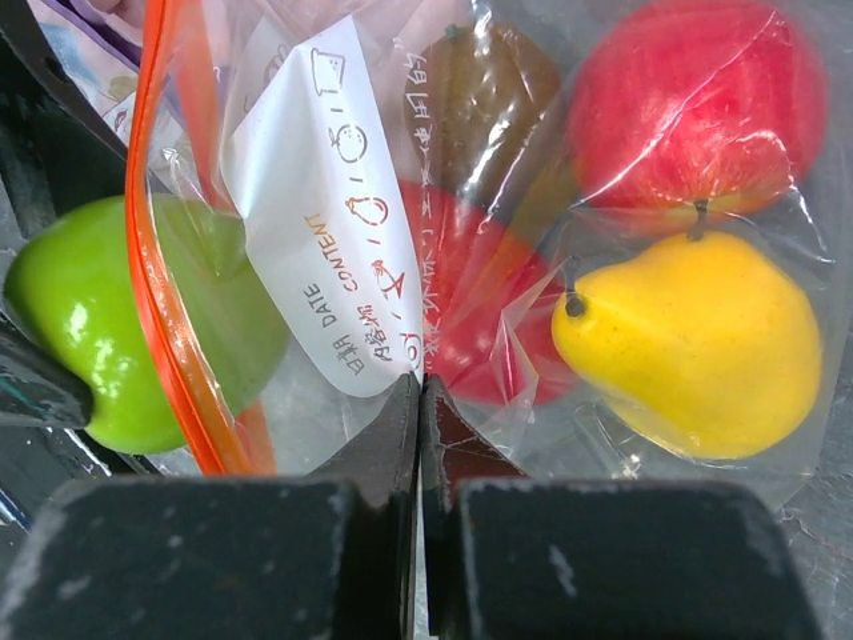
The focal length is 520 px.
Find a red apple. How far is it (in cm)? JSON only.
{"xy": [477, 267], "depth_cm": 20.4}
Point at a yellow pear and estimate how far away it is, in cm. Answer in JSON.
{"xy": [695, 334], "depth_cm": 15.3}
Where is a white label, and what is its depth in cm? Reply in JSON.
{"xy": [307, 167], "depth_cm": 14.0}
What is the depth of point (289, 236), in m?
0.14
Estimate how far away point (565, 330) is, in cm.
16.4
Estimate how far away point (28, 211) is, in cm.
19.4
